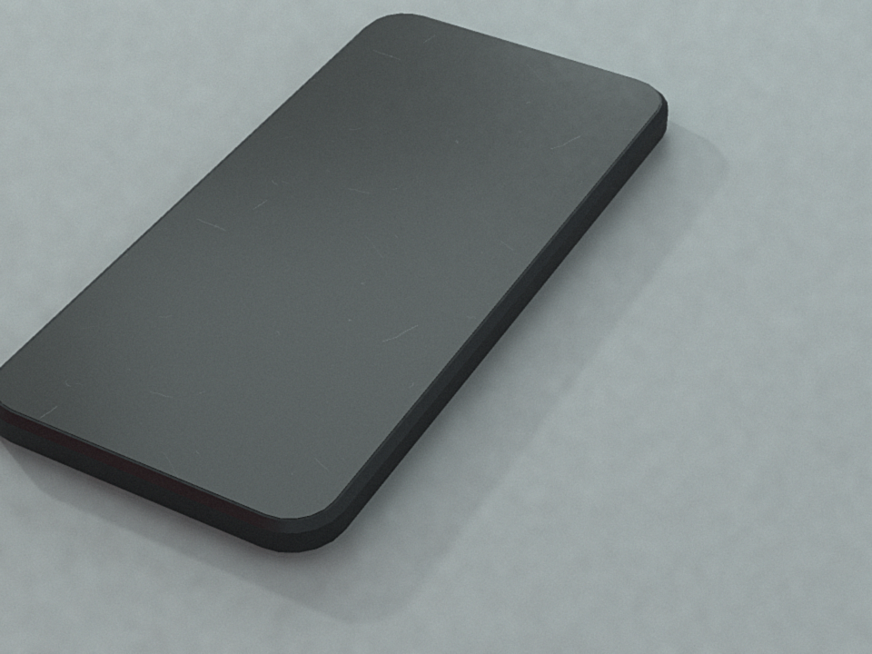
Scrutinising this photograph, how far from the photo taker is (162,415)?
0.383m

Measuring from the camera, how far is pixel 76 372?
0.392 m

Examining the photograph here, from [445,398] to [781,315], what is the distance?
74 mm

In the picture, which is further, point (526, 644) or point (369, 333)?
point (369, 333)

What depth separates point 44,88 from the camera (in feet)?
1.572

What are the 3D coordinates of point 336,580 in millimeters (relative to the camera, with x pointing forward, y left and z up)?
(362, 17, -45)

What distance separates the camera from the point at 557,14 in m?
0.503

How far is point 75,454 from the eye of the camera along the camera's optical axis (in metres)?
0.378

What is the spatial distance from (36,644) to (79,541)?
0.024m

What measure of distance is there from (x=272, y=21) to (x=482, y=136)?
0.078 m

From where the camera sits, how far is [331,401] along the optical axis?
38.6 centimetres

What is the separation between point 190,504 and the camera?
37.0 centimetres

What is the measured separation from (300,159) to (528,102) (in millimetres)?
54

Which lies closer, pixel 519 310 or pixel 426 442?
pixel 426 442

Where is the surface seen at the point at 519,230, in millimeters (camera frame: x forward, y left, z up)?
(425, -17, 20)

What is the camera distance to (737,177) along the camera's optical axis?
453mm

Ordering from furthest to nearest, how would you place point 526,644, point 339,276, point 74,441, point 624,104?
point 624,104 → point 339,276 → point 74,441 → point 526,644
